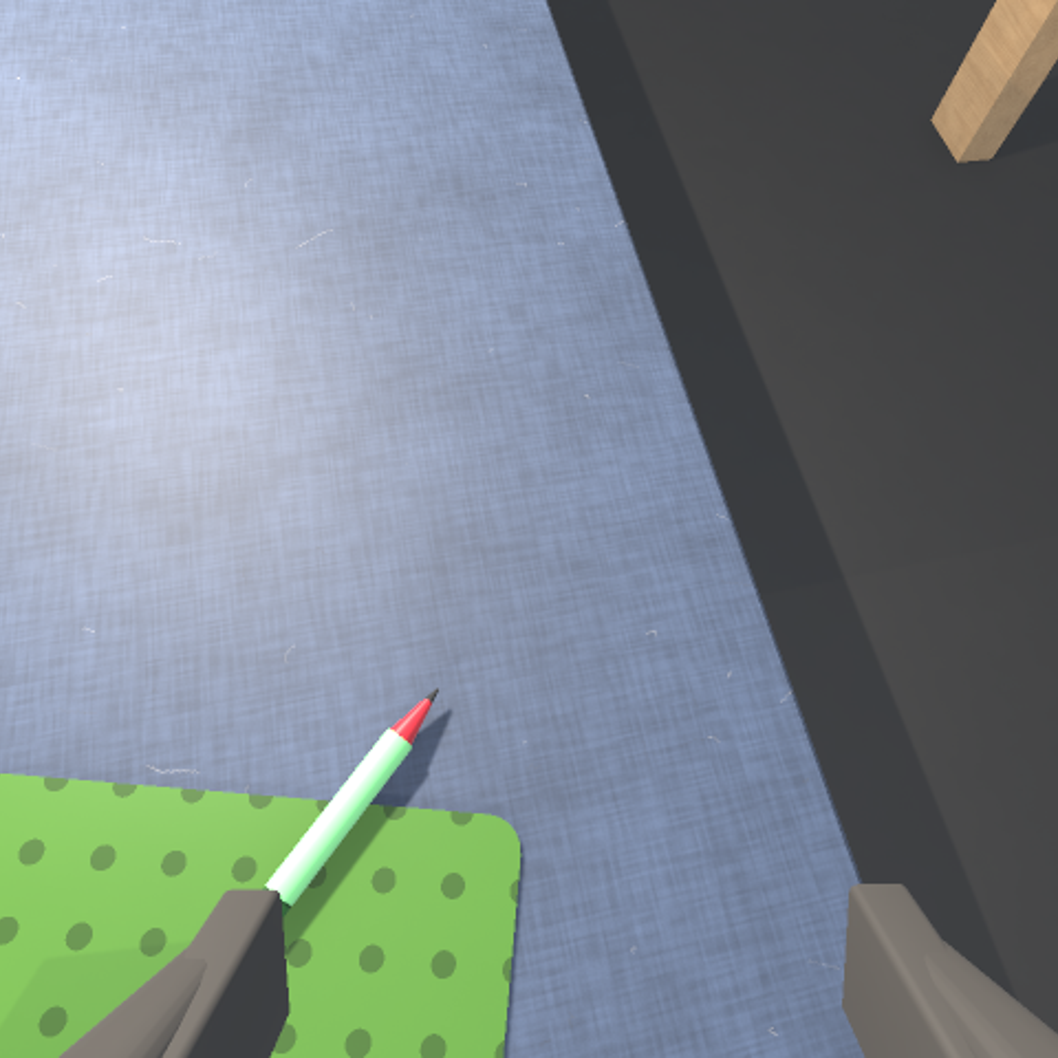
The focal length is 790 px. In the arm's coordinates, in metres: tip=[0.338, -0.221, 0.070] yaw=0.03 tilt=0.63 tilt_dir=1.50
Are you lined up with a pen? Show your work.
Pen: at (347, 807)
Where the gripper would land if it went straight down: (523, 927)
Offset right in the picture ≈ -0.056 m
Offset up in the picture ≈ 0.034 m
Picture right, in the arm's axes = (cos(yaw), sin(yaw)) = (cos(0.03), sin(0.03)) = (1.000, 0.030)
Picture up, in the arm's axes = (-sin(yaw), cos(yaw)) = (-0.030, 1.000)
Move = offset right × picture right + offset up × picture up = -0.056 × (1.000, 0.030) + 0.034 × (-0.030, 1.000) = (-0.057, 0.032) m
New position = tip + move = (0.338, -0.221) + (-0.057, 0.032) = (0.281, -0.189) m
Distance to move = √((-0.057)² + 0.032²) = 0.065 m
Lined up (within 0.02 m)? 0.065 ≥ 0.02, so no
